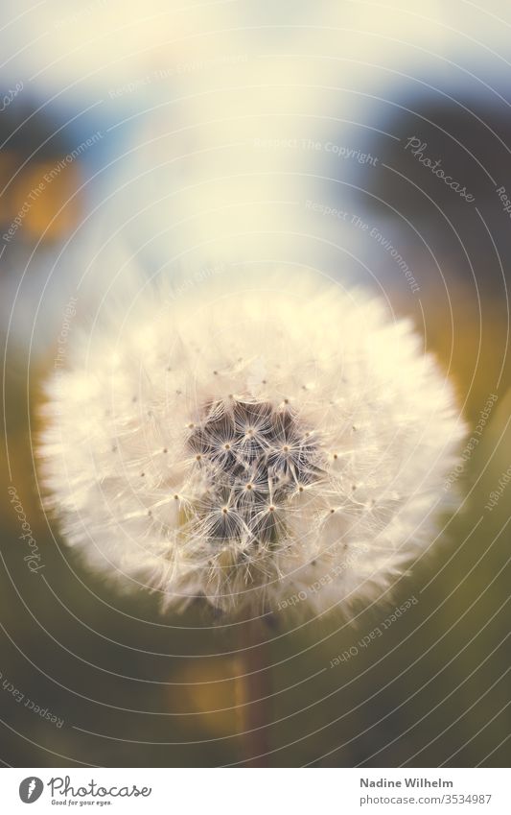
Q1. how far is it pixel column 99, row 570 to the dandelion stem at column 254, row 693
A1. Around 22 mm.

Q2. Straight-line distance, pixel column 215, row 563 to pixel column 89, row 66?
A2. Around 56 mm.

Q3. The dandelion stem closer than 200 mm to the lens? (Y/N)
A3. Y.

Q4. Camera-to-pixel column 99, row 570 range?
A4. Around 96 mm.

